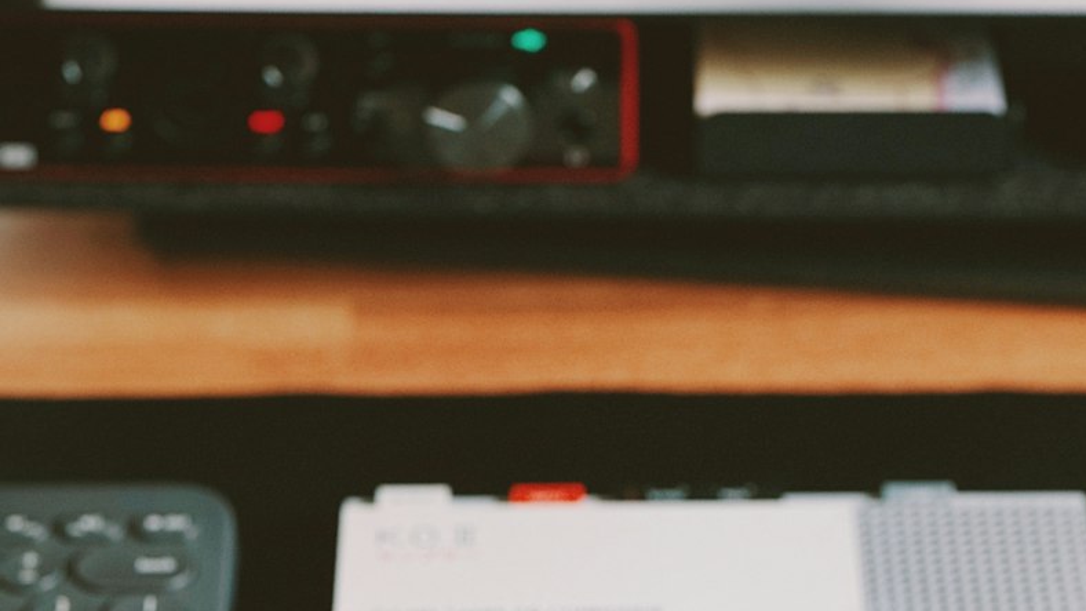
(1) The interface knob at (478, 124) — how wide is it in reality? Tell me briefly.
Solution: To fit around the interface knob at (478, 124), the fingers should spread 1.1 inches.
